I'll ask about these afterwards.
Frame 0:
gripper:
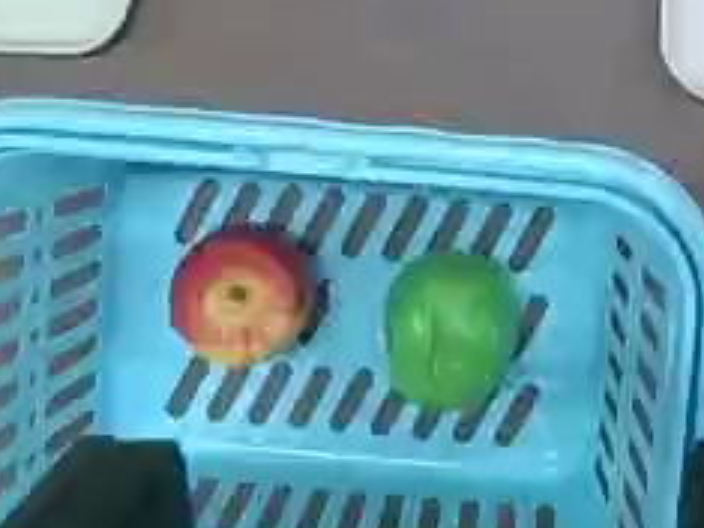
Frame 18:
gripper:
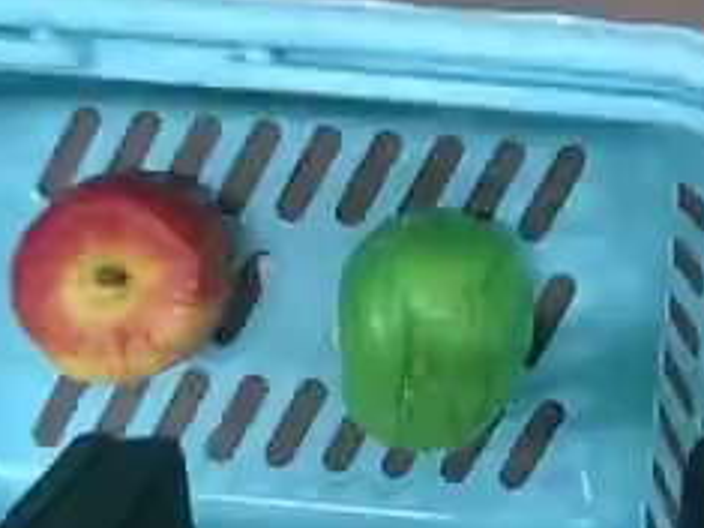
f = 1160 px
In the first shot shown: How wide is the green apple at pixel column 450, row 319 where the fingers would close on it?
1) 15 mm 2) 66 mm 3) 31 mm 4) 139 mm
2
